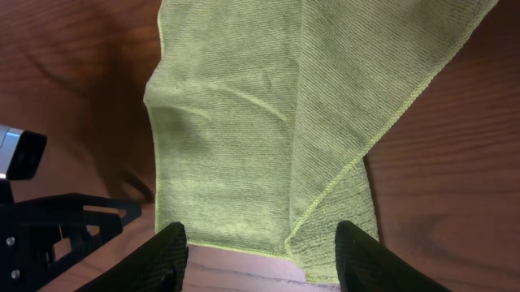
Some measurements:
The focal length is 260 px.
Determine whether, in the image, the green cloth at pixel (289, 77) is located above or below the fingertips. above
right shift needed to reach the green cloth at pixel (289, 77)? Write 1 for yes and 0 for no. 1
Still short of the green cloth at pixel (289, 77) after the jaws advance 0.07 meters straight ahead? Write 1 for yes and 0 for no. 1
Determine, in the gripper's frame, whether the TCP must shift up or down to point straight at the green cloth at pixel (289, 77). up
